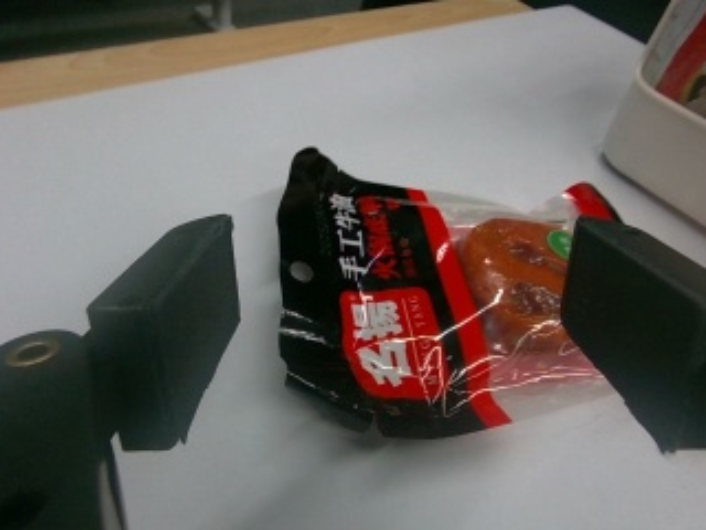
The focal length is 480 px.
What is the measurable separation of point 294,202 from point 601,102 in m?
0.261

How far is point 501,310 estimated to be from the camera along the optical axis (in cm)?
16.5

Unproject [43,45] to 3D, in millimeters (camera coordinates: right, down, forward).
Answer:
(-898, -637, 1413)

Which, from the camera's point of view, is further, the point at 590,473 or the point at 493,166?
the point at 493,166

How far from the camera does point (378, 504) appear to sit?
13.4 centimetres

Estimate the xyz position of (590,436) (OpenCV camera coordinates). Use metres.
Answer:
(0.081, 0.058, 0.159)

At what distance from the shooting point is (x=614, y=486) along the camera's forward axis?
0.149 m

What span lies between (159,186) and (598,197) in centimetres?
19.4

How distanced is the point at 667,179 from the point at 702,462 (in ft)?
0.483

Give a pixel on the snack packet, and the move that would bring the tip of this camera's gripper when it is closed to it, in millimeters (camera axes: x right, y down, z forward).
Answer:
(422, 303), offset (16, 18, 59)

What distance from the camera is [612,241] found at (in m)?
0.088

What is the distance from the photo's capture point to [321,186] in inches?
7.45

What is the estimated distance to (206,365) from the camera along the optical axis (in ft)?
0.288

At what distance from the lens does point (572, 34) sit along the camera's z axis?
0.406 m

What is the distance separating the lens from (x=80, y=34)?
1.486m

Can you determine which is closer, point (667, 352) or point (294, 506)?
point (667, 352)

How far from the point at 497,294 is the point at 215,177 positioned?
0.129 meters

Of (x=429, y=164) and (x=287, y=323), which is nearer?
(x=287, y=323)
